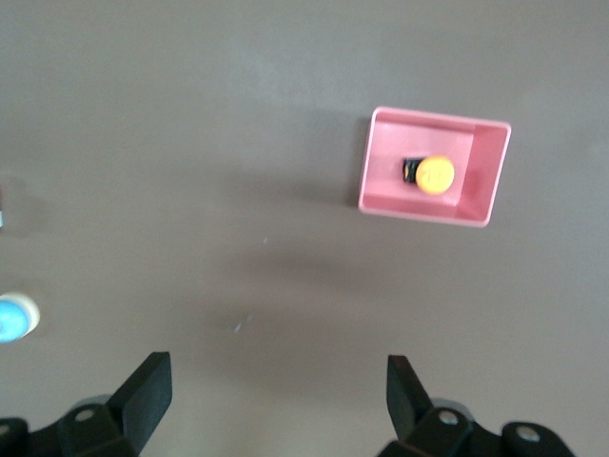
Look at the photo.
Query: Which of the yellow button near (436, 170) or the pink bin near (474, 143) would leave less free room in a box after being packed?
[a] the pink bin [b] the yellow button
Result: a
Query: With only a small cloth at hand, which would be easier to cover completely, the yellow button near (436, 170) or the pink bin near (474, 143)?
[a] the pink bin [b] the yellow button
Result: b
